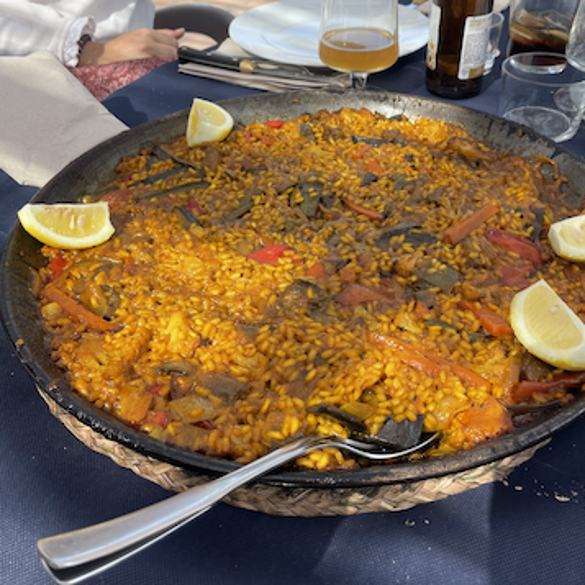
[request] For this image, determine the depth of the knife.
(A) 57 centimetres
(B) 87 centimetres
[reply] (B)
[request] How far back from the lens is the woven straw trivet?
(A) 25 centimetres
(B) 76 centimetres
(C) 44 centimetres
(D) 131 centimetres
[reply] (C)
[request] depth check: the white plate located at 303,31 vs the serving spoon, which is farther
(A) the serving spoon
(B) the white plate
[reply] (B)
[request] How far off is pixel 402,516 from whoever took this picture?
(A) 66 centimetres
(B) 33 centimetres
(C) 47 centimetres
(D) 93 centimetres
[reply] (C)
[request] what is distance of pixel 480,343 to the camera
(A) 54 centimetres
(B) 18 centimetres
(C) 38 centimetres
(D) 26 centimetres
[reply] (A)
[request] Pixel 210,353: less than 73 centimetres from camera?
(A) No
(B) Yes
[reply] (B)
[request] depth of pixel 417,264
(A) 91 centimetres
(B) 60 centimetres
[reply] (B)
